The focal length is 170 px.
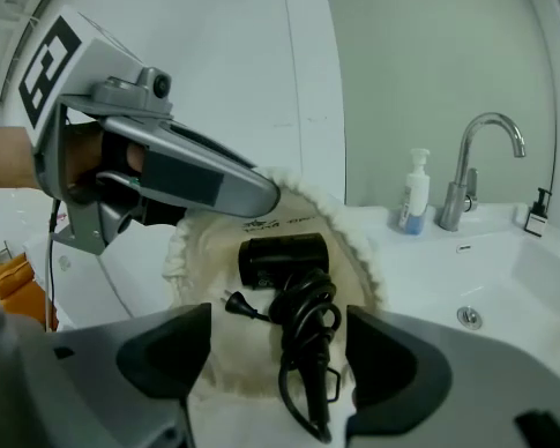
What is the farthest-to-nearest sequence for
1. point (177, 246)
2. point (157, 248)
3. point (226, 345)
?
point (157, 248) → point (226, 345) → point (177, 246)

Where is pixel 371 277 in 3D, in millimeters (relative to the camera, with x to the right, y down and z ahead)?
(57, 34, 101)

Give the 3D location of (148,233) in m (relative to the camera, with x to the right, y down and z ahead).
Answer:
(-0.455, 0.035, 0.516)

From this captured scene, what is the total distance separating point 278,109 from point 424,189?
0.338 meters

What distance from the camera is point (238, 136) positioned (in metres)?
0.368

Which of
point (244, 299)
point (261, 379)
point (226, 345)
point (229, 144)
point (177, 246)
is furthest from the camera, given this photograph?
point (229, 144)

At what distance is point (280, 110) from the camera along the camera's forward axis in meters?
0.335

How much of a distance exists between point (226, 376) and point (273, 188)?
16.7cm

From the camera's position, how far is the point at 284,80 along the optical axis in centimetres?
30.9

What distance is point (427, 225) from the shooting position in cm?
34.2

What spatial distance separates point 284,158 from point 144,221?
1.020 ft

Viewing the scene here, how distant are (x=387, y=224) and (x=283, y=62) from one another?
0.426 metres

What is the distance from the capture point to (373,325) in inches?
2.35

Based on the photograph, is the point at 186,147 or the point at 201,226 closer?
the point at 186,147

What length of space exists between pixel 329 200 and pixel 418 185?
0.979ft

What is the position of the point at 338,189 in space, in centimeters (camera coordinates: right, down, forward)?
(13.4, -7.7, 38.2)

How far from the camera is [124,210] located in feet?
0.322

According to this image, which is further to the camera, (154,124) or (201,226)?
(201,226)

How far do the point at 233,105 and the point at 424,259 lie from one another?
52.5 centimetres

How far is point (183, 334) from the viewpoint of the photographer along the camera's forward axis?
5.9 cm

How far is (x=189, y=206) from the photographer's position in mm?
89

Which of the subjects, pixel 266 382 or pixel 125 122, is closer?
pixel 125 122

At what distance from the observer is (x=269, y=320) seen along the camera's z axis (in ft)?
0.598
